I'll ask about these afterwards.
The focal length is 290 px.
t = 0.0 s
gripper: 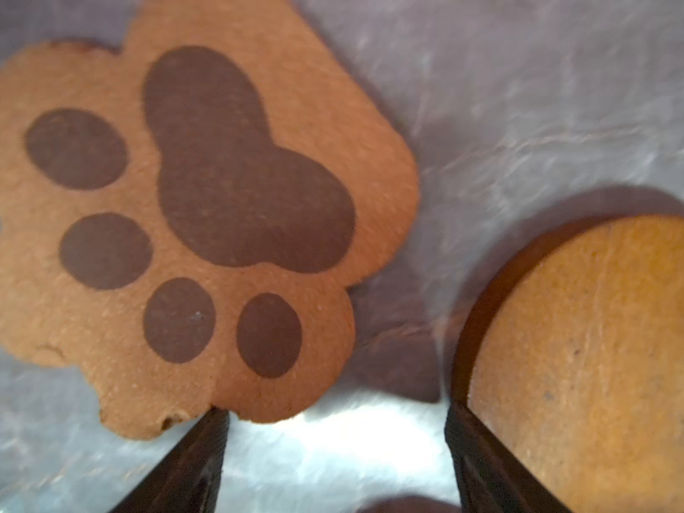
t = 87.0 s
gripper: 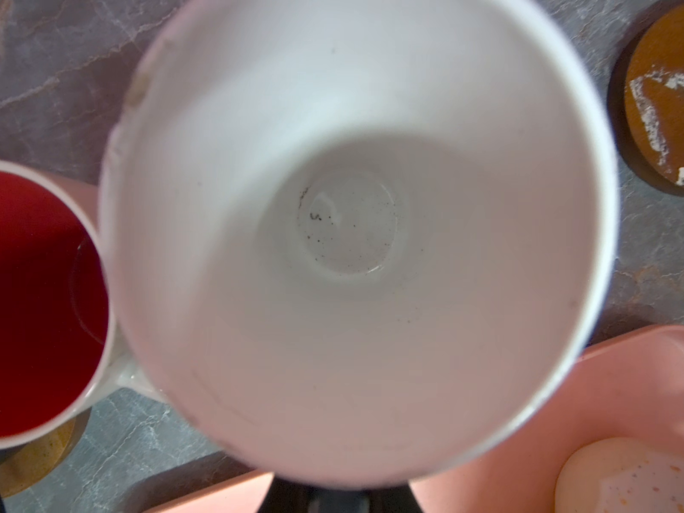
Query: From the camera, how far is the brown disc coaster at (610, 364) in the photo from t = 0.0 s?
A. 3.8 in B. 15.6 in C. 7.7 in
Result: A
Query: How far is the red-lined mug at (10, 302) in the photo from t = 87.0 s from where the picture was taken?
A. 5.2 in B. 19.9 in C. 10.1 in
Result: A
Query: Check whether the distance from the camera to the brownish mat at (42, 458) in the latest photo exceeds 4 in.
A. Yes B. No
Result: A
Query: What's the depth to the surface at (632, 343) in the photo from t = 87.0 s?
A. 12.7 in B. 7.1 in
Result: B
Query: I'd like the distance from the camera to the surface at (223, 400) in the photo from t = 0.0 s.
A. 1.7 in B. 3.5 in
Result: B
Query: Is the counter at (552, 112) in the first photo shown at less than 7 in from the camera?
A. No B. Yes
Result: B
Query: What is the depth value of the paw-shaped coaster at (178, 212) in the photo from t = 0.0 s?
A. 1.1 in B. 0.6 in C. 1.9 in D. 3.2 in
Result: D
